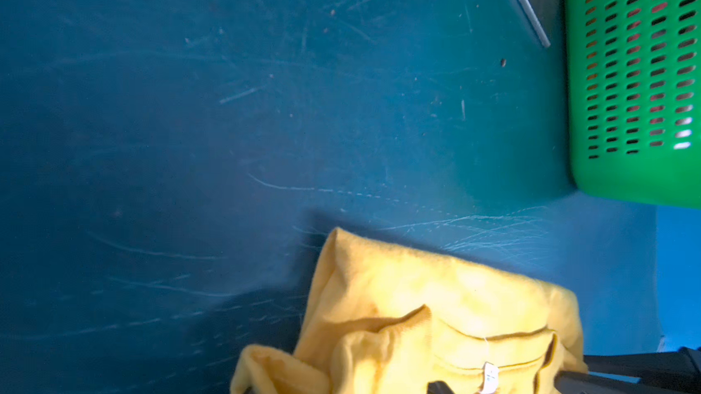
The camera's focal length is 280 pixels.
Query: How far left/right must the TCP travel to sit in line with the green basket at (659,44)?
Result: Right 19.4 cm.
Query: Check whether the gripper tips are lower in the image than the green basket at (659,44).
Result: Yes.
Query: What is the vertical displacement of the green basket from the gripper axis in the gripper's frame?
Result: Up 10.3 cm.
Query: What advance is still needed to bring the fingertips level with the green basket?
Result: ~14.0 cm.
